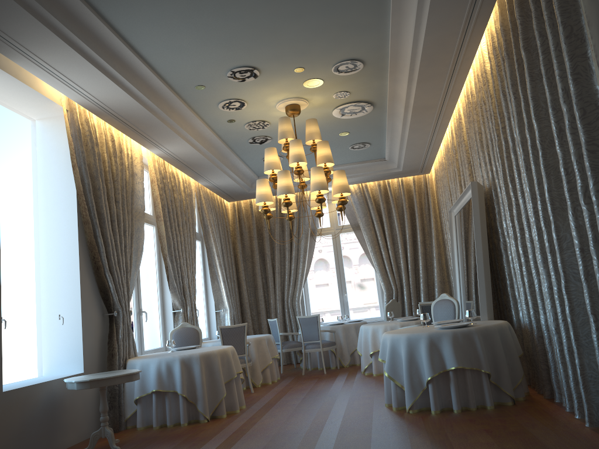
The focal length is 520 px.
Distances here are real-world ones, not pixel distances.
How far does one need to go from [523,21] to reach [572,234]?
208cm

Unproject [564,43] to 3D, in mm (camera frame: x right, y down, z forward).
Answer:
(2000, -1368, 3920)

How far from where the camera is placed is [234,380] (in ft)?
23.1

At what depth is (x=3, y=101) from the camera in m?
6.21

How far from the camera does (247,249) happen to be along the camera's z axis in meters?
12.9

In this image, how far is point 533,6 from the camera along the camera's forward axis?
450 centimetres

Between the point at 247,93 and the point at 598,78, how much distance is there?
478 centimetres

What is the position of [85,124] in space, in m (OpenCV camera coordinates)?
(-2.83, -1.33, 6.85)

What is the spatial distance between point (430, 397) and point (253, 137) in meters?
5.50

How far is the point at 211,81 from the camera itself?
6.88 m

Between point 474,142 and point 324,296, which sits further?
point 324,296

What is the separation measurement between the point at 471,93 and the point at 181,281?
18.6 feet

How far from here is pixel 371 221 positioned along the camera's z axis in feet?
40.4

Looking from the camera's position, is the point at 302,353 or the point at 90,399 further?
the point at 302,353

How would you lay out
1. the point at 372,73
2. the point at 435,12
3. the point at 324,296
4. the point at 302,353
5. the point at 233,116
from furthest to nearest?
the point at 324,296
the point at 302,353
the point at 233,116
the point at 372,73
the point at 435,12

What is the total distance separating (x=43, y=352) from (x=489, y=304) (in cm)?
557

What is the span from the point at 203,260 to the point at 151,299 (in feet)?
8.40

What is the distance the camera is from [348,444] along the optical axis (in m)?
4.61

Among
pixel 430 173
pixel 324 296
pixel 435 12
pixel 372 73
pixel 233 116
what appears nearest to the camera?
pixel 435 12

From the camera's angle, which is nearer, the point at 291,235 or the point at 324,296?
the point at 291,235

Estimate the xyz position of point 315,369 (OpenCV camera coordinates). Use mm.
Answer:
(314, 2946, 10513)

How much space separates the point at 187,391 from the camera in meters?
6.39

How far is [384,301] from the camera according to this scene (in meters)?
11.9
